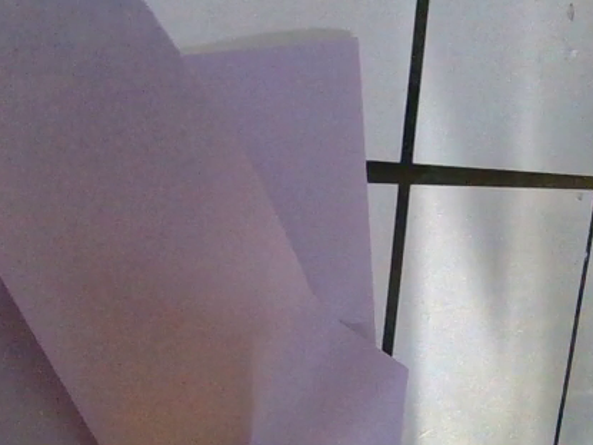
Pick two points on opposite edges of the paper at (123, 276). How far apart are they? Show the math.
Actual size ~ 3.9 cm
Opposite edges: (38, 337), (259, 181)
Apparent size = sqrt((259 - 38)**2 + (337 - 181)**2) = 271 px
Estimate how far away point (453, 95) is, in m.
0.114
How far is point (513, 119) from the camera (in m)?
0.131
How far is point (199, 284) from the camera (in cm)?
8.2
